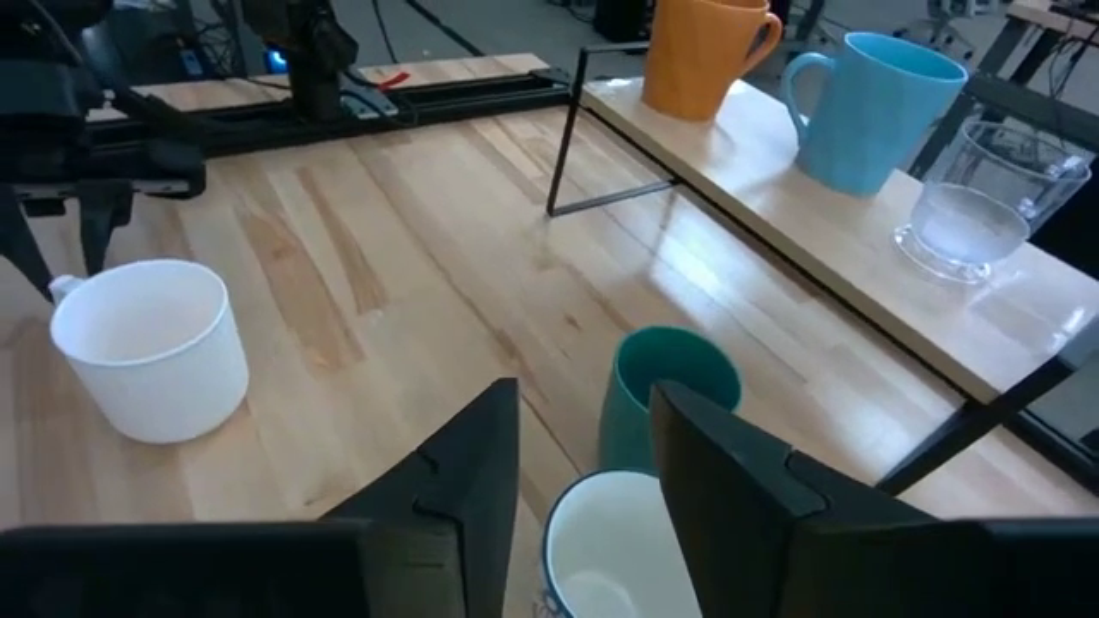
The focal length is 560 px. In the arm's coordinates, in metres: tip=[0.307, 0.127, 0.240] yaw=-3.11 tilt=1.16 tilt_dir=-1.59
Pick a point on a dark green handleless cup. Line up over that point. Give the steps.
Dark green handleless cup: pixel (631, 421)
Where the gripper would land: below the picture
Offset right in the picture ≈ 0.060 m
Offset up in the picture ≈ 0.120 m
Picture right, in the arm's axes = (cos(yaw), sin(yaw)) = (cos(-3.11), sin(-3.11)) = (-1.000, -0.032)
Picture up, in the arm's axes = (-sin(yaw), cos(yaw)) = (0.032, -1.000)
Move = offset right × picture right + offset up × picture up = 0.060 × (-1.000, -0.032) + 0.120 × (0.032, -1.000) = (-0.056, -0.122) m
New position = tip + move = (0.307, 0.127) + (-0.056, -0.122) = (0.251, 0.005) m
Length of the move = √((-0.056)² + (-0.122)²) = 0.134 m
Already lined up (within 0.02 m)? 0.134 ≥ 0.02, so no
